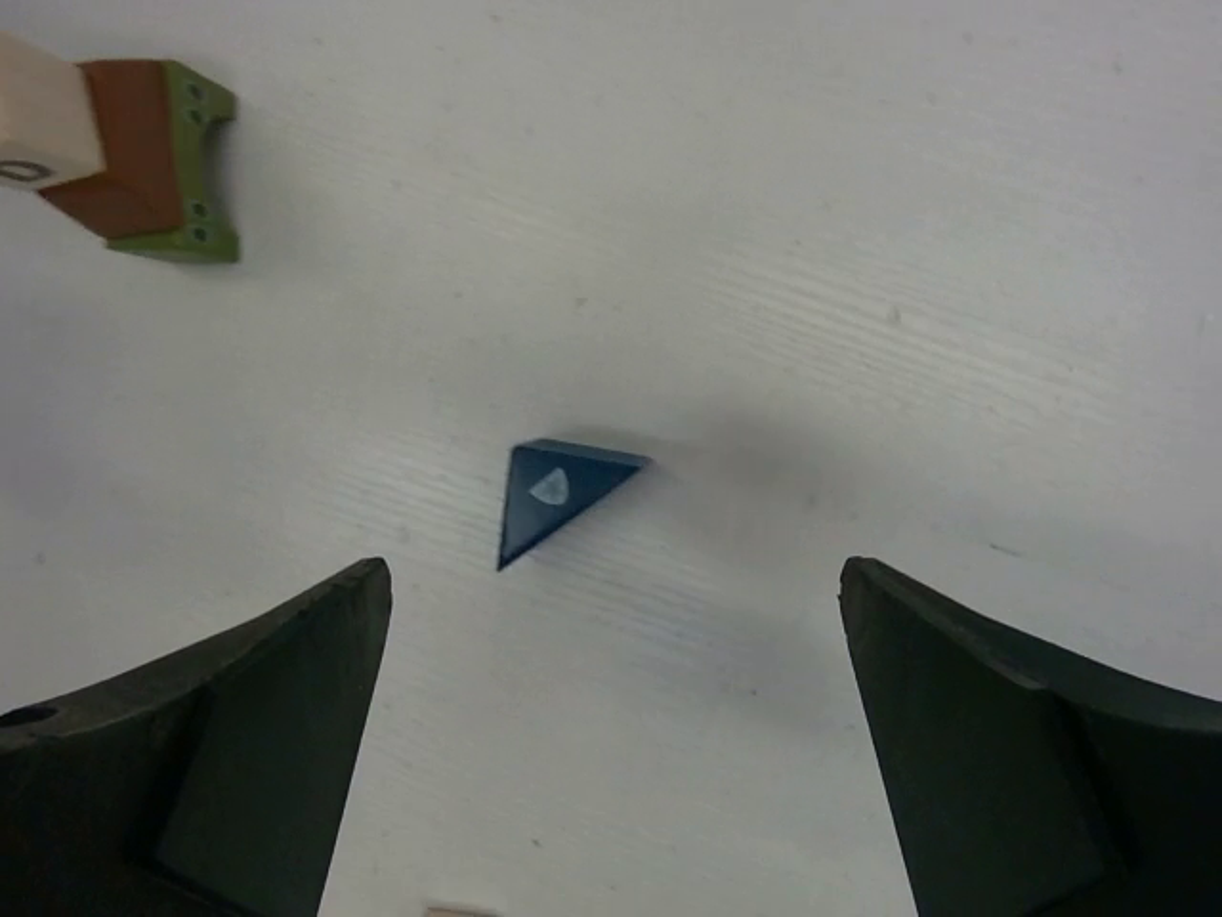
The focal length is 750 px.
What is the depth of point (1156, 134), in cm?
21.2
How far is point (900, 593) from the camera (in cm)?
12.0
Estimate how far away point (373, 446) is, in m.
0.27
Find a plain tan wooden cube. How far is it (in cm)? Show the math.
Pixel: (48, 134)
Edges: (52, 56), (52, 184)
Apparent span = 184 - 56 = 128 px
Actual span ≈ 3.4 cm
Distance from the camera = focal length * actual span / apparent span = 750 * 3.4 / 128 = 19.9 cm
